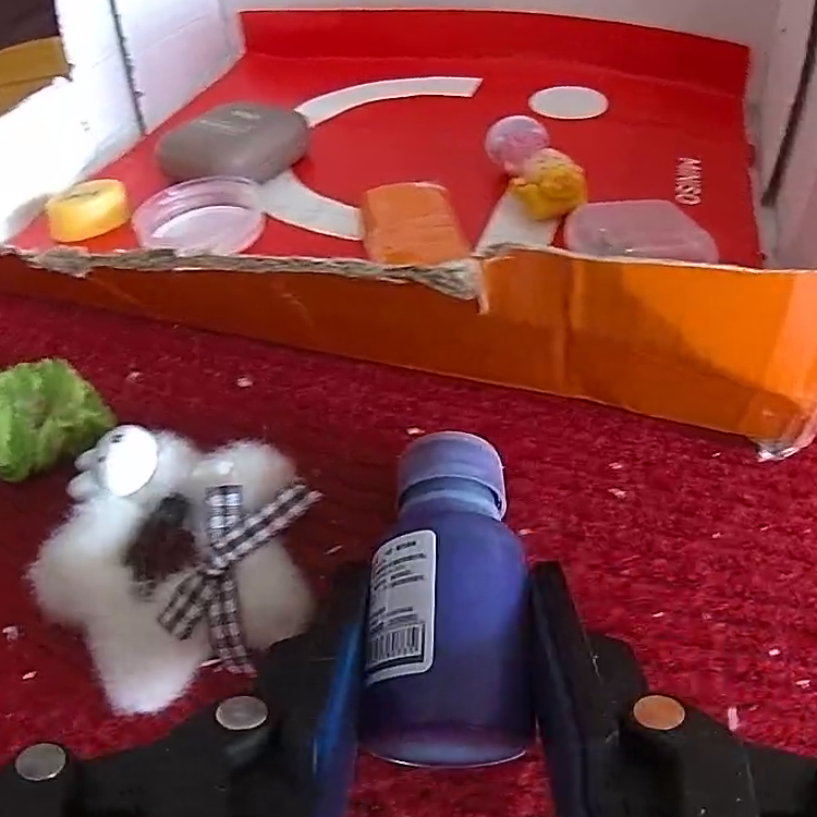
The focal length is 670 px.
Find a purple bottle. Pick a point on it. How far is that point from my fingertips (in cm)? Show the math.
Where the fingertips would meet: pixel (442, 639), depth ≈ 12.9 cm
Purple bottle: pixel (446, 644), depth ≈ 10.0 cm
Ahead = object depth − fingertip depth = 10.0 − 12.9 = -2.9 cm
Right of the fingertips ≈ 0.0 cm
Down from the fingertips ≈ -0.8 cm
Total distance = √(ahead² + right² + down²) = √((-2.9)² + 0.0² + (-0.8)²) = 3.0 cm
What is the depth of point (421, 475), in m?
0.121
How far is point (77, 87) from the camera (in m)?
0.198
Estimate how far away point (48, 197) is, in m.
0.202
